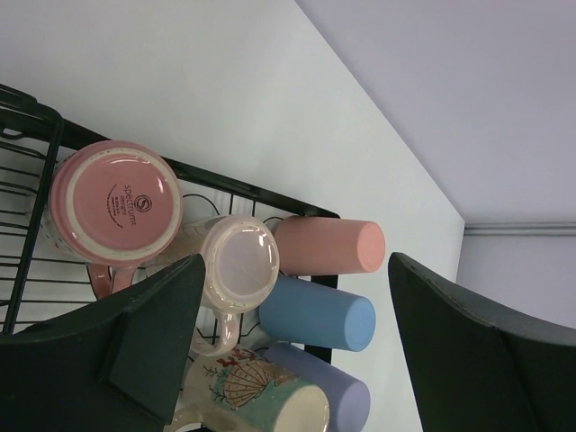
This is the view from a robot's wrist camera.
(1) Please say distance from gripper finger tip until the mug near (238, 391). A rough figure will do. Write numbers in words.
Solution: two hundred thirty-eight millimetres
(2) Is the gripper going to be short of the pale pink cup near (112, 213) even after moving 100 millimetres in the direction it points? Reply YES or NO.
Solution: NO
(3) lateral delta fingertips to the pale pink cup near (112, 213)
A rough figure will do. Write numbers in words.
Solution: left by one hundred twenty millimetres
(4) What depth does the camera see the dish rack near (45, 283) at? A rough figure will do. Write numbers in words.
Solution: three hundred five millimetres
